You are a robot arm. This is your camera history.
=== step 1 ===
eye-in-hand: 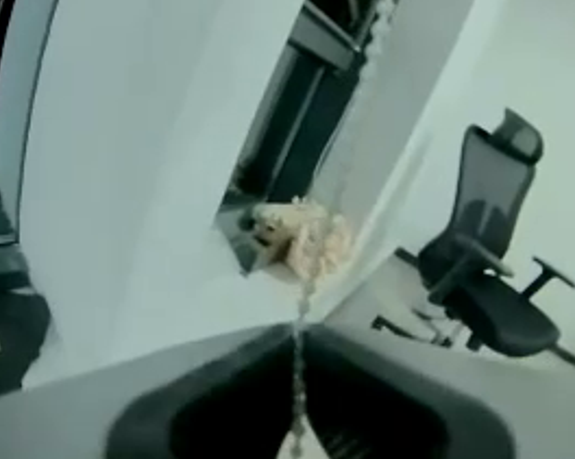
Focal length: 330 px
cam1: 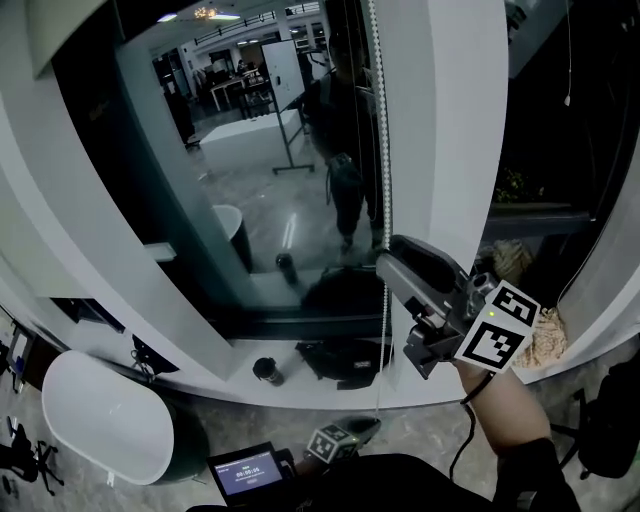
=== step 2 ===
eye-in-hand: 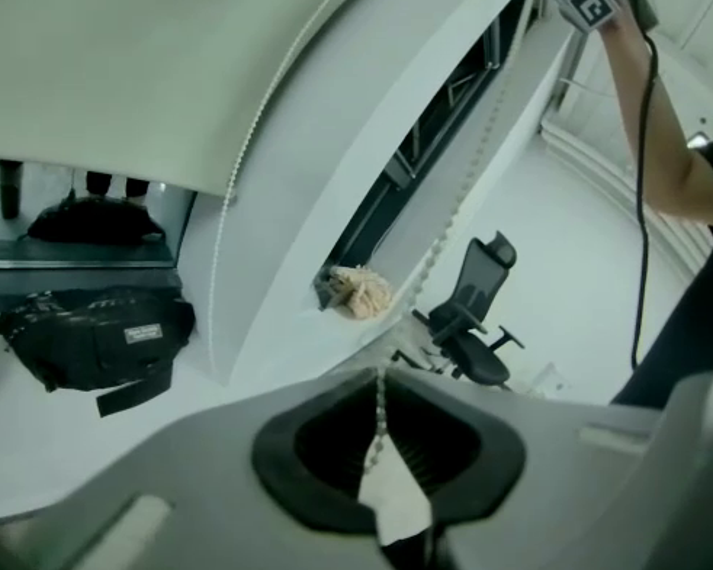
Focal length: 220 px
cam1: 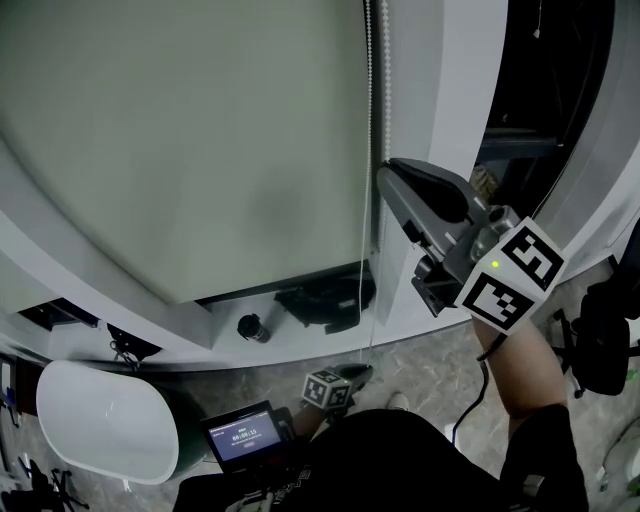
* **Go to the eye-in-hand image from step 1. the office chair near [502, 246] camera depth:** 1210 millimetres
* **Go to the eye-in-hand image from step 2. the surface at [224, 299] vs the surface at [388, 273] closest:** the surface at [224, 299]
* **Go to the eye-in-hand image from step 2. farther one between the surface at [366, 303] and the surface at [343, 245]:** the surface at [343, 245]
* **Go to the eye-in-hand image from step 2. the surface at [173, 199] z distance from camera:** 473 millimetres
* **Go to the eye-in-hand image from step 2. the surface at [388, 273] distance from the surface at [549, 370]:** 2259 millimetres
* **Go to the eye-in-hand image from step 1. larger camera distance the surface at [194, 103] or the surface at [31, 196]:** the surface at [31, 196]
